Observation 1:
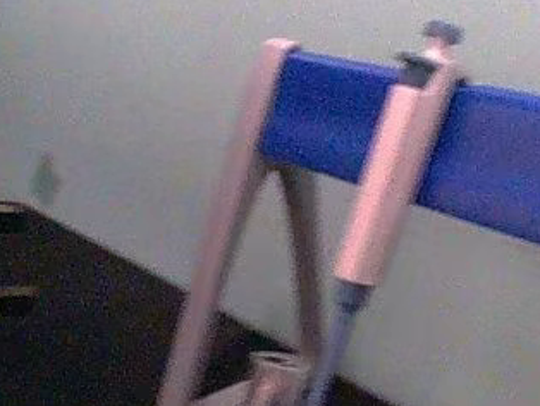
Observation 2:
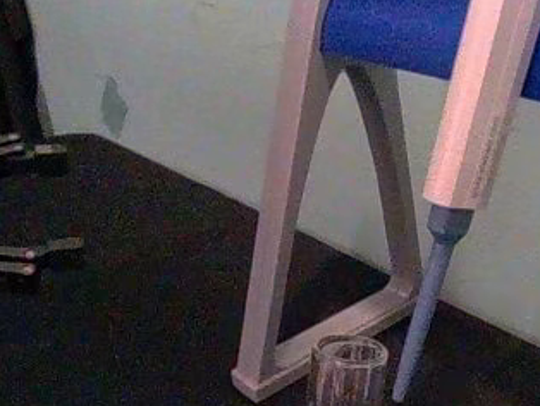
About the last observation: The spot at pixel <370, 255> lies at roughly 22in from the camera.
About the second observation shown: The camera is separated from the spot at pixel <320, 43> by 14in.
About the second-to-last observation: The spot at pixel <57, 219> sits 35in from the camera.
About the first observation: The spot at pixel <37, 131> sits 35in from the camera.
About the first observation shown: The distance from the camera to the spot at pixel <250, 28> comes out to 24in.
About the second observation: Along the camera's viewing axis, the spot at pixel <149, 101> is 31in out.
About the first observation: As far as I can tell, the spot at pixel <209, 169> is 26in from the camera.
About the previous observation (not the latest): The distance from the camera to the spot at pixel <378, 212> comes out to 13in.
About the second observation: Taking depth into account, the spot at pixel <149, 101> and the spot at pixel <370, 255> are 14in apart.
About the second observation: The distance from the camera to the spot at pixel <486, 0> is 10in.
